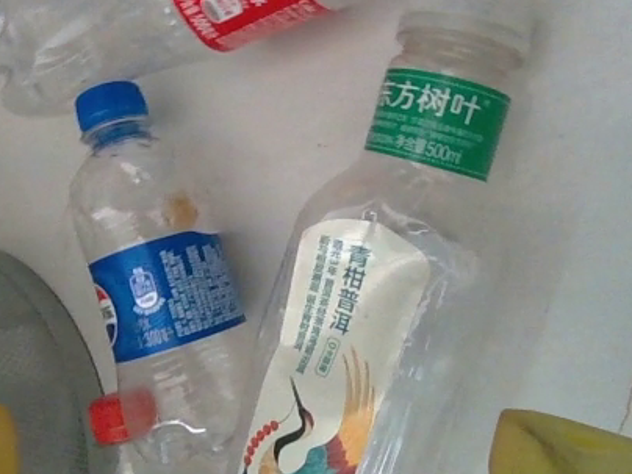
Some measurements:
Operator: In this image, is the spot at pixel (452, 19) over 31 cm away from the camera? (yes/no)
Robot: no
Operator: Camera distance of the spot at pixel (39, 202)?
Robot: approximately 32.9 cm
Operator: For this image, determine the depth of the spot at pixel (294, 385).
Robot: approximately 19.9 cm
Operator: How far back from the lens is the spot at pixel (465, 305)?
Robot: approximately 20.7 cm
